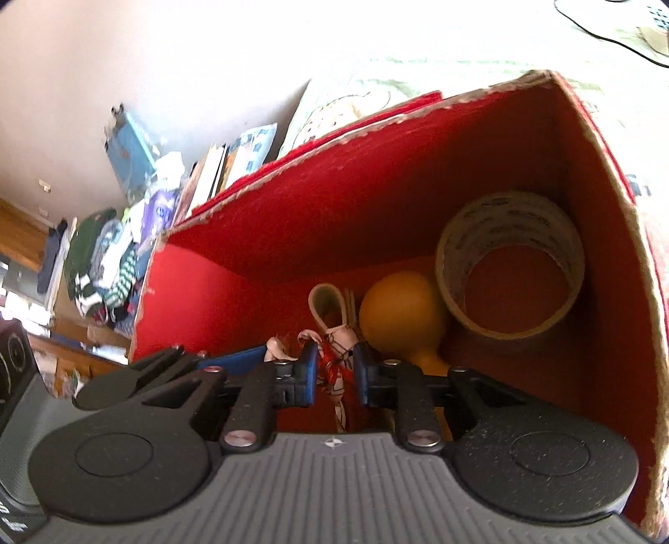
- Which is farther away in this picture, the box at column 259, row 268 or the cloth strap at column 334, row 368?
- The box.
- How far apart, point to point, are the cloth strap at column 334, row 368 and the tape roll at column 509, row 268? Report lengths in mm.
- 130 millimeters.
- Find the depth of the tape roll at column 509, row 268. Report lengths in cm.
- 18.5 centimeters.
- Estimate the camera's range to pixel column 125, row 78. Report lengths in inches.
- 19.3 inches.
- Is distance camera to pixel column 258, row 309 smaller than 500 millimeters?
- Yes.
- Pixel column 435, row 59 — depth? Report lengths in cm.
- 31.8 centimeters.
